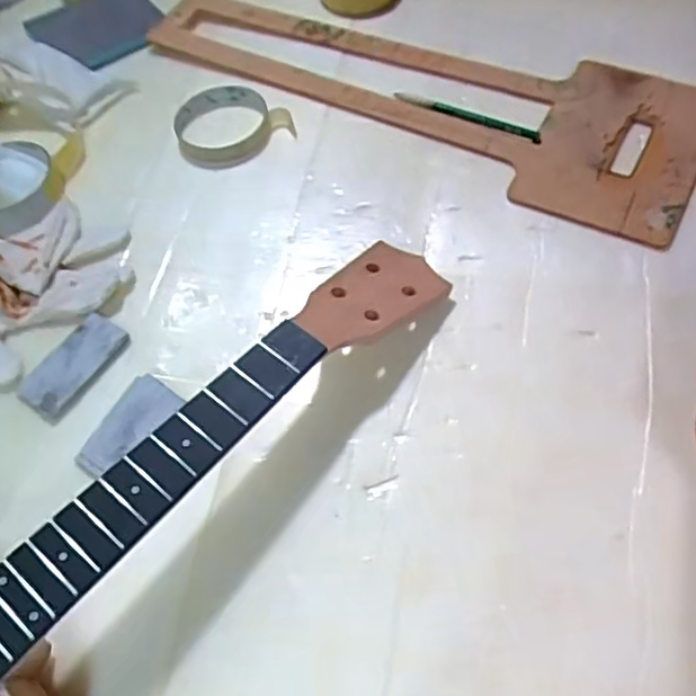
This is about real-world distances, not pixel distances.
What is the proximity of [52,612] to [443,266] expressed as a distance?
33.8 cm

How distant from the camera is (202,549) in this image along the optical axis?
43.7cm

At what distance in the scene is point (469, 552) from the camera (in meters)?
0.417

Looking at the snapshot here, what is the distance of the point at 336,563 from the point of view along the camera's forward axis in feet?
1.371

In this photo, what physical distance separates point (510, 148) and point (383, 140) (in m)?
0.104

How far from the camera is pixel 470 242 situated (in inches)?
20.96

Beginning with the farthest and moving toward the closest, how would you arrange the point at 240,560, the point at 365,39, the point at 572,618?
the point at 365,39, the point at 240,560, the point at 572,618

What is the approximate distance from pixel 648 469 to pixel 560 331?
0.107 metres

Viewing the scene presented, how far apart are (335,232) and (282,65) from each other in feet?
0.634

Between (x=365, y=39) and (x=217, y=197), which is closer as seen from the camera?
(x=217, y=197)

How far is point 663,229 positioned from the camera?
51.6 cm

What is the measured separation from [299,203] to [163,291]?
12.9cm

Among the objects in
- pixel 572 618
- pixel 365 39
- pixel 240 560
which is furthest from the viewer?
pixel 365 39

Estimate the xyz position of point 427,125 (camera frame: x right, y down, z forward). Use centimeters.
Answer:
(6.6, -18.5, 58.6)

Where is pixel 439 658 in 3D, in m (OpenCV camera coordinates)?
(0.050, 0.170, 0.386)

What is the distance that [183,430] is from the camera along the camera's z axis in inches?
15.75

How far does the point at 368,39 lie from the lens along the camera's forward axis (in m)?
0.648

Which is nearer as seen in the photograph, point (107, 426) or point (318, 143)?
point (107, 426)

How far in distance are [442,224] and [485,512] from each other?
0.747ft

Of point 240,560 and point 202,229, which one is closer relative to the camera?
point 240,560

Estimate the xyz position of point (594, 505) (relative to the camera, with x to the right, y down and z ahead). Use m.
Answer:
(0.149, 0.095, 0.427)

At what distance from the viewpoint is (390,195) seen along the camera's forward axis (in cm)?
56.2

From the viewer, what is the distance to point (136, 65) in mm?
664
